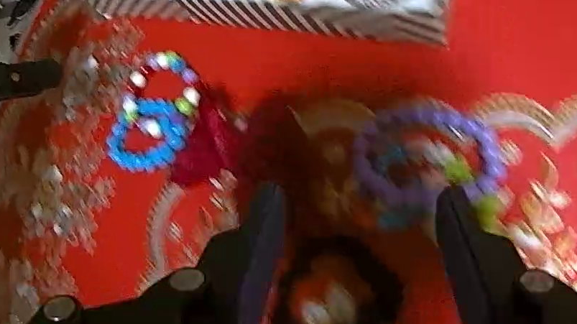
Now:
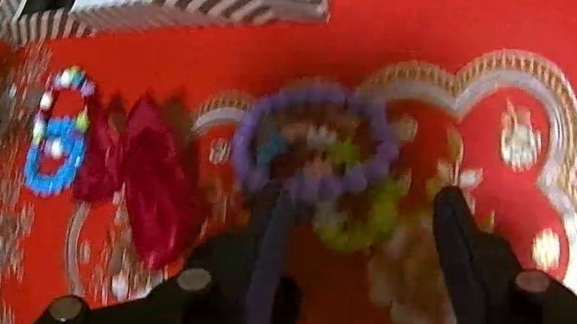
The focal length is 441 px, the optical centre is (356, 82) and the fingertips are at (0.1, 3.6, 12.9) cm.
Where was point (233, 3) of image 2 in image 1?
[352, 18]
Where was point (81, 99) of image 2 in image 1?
[183, 85]
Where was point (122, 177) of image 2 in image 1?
[229, 165]
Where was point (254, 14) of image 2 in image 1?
[374, 31]
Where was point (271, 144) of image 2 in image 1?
[391, 154]
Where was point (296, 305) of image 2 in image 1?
[398, 296]
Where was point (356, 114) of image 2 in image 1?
[470, 135]
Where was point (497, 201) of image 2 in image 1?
out of view
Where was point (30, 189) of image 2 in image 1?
[115, 163]
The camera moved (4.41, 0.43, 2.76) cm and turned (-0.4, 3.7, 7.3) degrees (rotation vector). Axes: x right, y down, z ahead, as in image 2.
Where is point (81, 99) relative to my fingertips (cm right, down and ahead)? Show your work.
In image 1: (183, 85)
Lens distortion: too large to triangulate
Estimated depth: about 25.6 cm
Right of the camera: about -18.6 cm
Down from the camera: about 1.1 cm
Offset = (right, down, depth) - fingertips = (-18.6, 1.1, 25.6) - (0.1, 3.6, 12.9) = (-18.7, -2.5, 12.7) cm
Is that point where the fingertips would close? no
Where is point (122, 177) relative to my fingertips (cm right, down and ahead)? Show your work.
In image 1: (229, 165)
Lens distortion: too large to triangulate
Estimated depth: about 19.4 cm
Right of the camera: about -11.7 cm
Down from the camera: about 4.7 cm
Offset = (right, down, depth) - fingertips = (-11.7, 4.7, 19.4) - (0.1, 3.6, 12.9) = (-11.8, 1.1, 6.5) cm
Is that point where the fingertips would close? no
